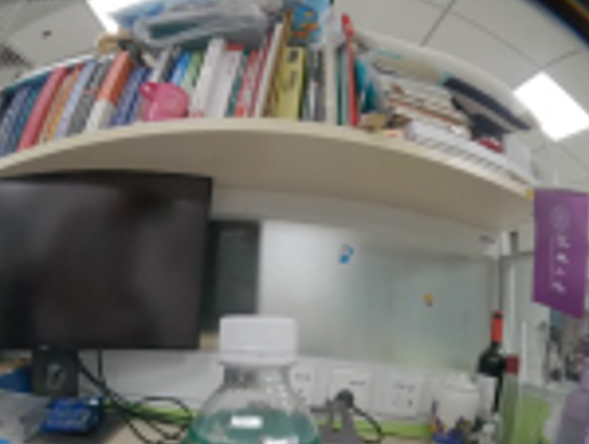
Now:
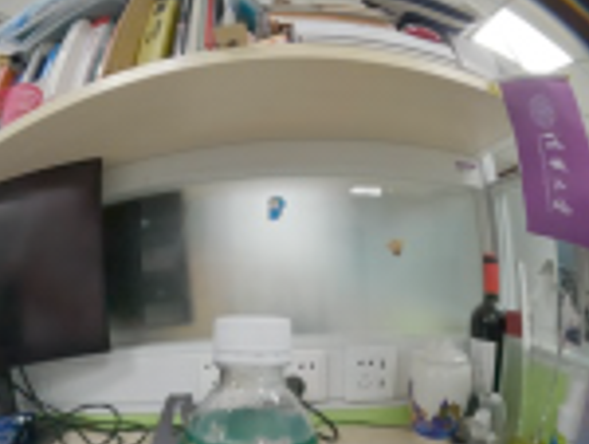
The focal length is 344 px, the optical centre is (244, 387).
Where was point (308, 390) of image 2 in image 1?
[355, 403]
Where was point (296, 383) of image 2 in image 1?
[347, 396]
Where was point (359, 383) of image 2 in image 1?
[394, 401]
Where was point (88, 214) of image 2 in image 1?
[196, 226]
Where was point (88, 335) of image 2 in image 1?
[176, 333]
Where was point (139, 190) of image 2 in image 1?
[233, 215]
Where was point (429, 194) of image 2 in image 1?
[458, 259]
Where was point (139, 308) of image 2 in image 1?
[218, 317]
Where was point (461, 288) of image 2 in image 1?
[471, 335]
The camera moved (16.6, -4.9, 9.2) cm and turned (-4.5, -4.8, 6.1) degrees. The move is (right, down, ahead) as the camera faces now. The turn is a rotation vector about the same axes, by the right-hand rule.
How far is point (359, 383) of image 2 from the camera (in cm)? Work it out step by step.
In image 1: (394, 401)
Lens distortion: too large to triangulate
Estimated depth ≈ 51.6 cm
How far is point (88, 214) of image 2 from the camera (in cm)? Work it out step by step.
In image 1: (196, 226)
Lens distortion: too large to triangulate
Estimated depth ≈ 43.1 cm
